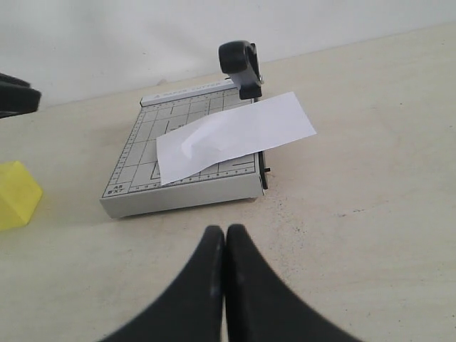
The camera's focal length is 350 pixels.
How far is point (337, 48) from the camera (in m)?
0.63
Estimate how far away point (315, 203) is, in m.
0.35
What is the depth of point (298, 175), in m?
0.39
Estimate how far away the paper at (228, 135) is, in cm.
40.0
